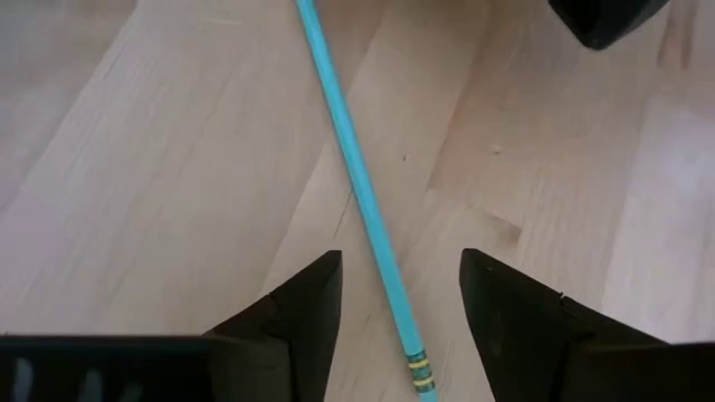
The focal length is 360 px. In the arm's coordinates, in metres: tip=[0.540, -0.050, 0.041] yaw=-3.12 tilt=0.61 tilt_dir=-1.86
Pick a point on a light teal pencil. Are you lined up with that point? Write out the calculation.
Light teal pencil: at (359, 189)
Where the gripper would land if it went straight down: (368, 272)
Gap right in the image ≈ -0.004 m
Gap up in the image ≈ 0.032 m
Image right, in the arm's axes = (cos(yaw), sin(yaw)) = (cos(-3.12), sin(-3.12)) = (-1.000, -0.022)
Image up, in the arm's axes = (-sin(yaw), cos(yaw)) = (0.022, -1.000)
Move = gap right * image right + gap up * image up = -0.004 * (-1.000, -0.022) + 0.032 * (0.022, -1.000) = (0.005, -0.032) m
Target = tip + move = (0.540, -0.050) + (0.005, -0.032) = (0.545, -0.082) m
Distance to move = sqrt(0.005^2 + (-0.032)^2) = 0.032 m
Lined up (within 0.02 m)? 0.032 >= 0.02, so no
